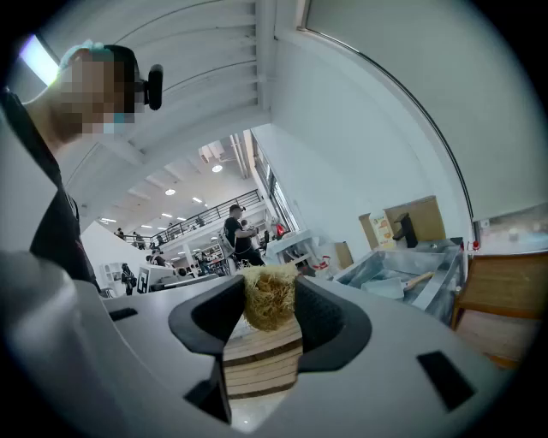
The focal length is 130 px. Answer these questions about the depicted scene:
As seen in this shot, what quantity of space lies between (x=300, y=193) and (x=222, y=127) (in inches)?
60.33

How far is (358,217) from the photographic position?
93.6cm

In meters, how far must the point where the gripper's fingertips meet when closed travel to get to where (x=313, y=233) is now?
1.599

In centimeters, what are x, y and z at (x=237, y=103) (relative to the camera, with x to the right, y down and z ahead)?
(-49.8, -158.6, 148.3)

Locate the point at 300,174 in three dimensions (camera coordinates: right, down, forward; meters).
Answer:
(0.389, -0.538, 1.692)

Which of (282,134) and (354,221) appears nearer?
(354,221)

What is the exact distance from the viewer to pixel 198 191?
16.922 feet

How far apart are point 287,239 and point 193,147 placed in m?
1.795

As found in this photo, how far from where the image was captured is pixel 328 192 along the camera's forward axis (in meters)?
1.252

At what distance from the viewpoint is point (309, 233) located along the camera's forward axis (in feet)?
5.232

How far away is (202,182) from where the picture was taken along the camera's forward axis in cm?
515.0

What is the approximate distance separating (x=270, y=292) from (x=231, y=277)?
0.032 metres

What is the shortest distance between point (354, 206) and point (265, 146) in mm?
2581

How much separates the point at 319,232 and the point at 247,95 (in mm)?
2230

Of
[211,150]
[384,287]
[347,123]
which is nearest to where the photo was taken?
[384,287]

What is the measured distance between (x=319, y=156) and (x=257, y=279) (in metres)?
1.298

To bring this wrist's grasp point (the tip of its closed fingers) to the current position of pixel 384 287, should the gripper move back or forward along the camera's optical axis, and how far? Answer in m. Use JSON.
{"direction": "forward", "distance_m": 0.359}

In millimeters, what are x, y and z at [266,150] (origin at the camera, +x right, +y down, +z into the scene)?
(-132, -1482, 2833)

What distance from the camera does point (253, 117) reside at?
1611mm

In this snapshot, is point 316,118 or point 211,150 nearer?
point 316,118

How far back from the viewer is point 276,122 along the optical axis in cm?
171.2

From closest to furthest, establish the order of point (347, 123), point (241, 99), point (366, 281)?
point (366, 281) < point (347, 123) < point (241, 99)

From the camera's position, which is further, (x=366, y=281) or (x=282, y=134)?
(x=282, y=134)

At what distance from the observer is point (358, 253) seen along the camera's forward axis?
108.5cm

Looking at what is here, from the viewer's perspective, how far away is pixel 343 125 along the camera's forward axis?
2.362 feet

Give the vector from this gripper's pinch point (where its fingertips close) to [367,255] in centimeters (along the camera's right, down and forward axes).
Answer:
(58.1, 19.5, 54.7)

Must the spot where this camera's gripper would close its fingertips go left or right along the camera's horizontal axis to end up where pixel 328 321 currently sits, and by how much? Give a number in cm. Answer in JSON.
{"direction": "right", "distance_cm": 3.7}
